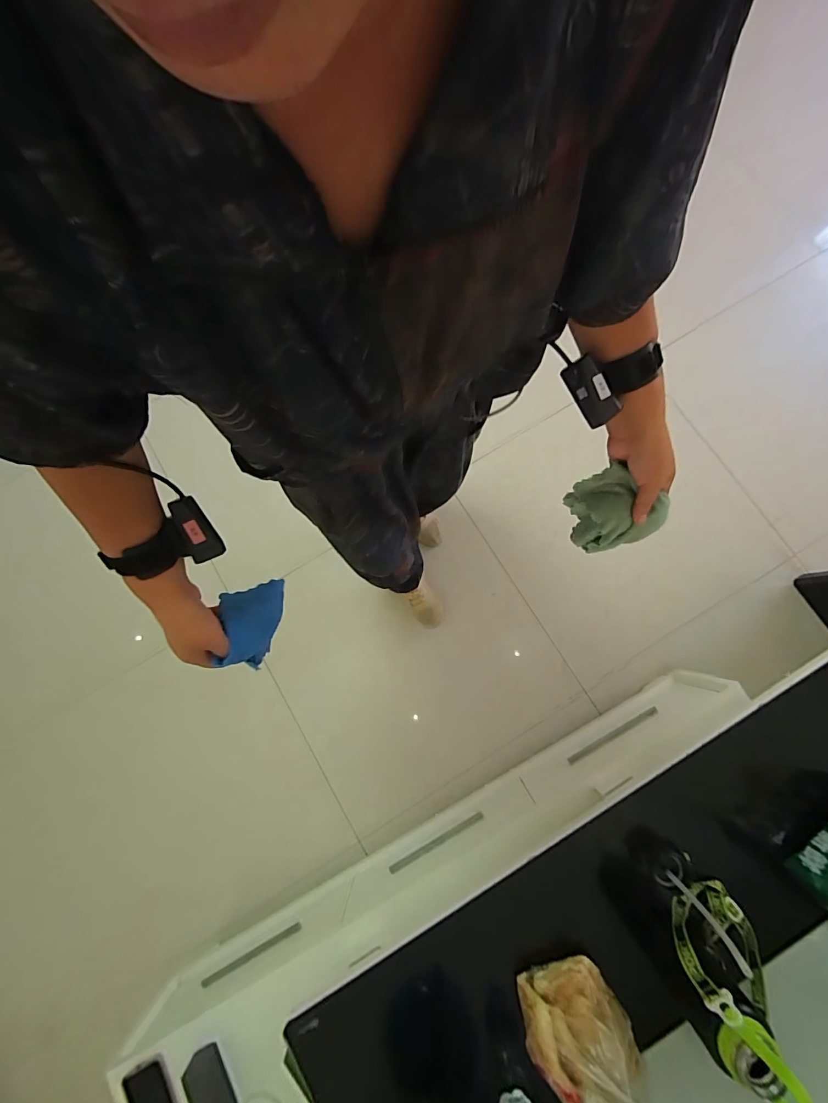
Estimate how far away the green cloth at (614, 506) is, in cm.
52.7
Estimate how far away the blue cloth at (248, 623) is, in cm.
53.5
